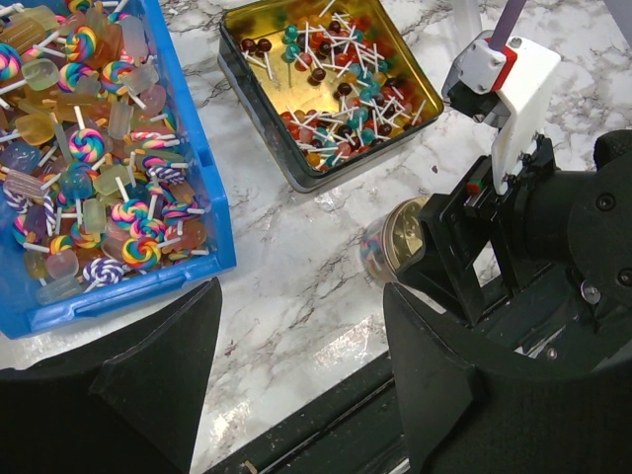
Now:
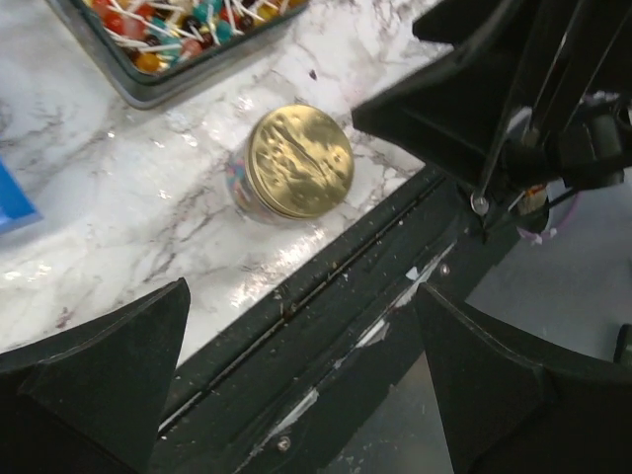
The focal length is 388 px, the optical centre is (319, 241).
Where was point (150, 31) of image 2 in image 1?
[316, 137]
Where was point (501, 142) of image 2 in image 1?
moved
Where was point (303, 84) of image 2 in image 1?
[426, 176]
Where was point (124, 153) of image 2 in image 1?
[287, 225]
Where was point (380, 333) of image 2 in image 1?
hidden
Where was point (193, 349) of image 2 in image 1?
[319, 392]
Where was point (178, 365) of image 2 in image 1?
[303, 404]
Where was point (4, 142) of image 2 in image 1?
hidden
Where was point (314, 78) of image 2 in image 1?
[435, 172]
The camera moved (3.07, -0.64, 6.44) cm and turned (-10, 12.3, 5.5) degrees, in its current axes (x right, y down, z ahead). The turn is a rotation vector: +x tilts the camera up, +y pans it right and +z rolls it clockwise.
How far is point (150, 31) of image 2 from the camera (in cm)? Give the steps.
Match in image 1: (316, 137)
Lens distortion: small
With the camera's turn undone = (316, 137) rotated by (10, -12.3, -5.5) degrees = (214, 61)
Parallax in x = 214 − 150 = 64 px
Pixels from centre = 214 − 319 = -105 px
Depth = (focal length × move right − pixels from centre × move ahead) ÷ parallax = (388 × 3.07 − (-105) × 6.44) ÷ 64 = (1191.16 − (-676.2)) ÷ 64 = 1867.36 ÷ 64 = 29.2 cm
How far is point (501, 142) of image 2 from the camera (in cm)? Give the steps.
Match in image 1: it moved, so can't triangulate
Estimated depth ≈ 16.4 cm
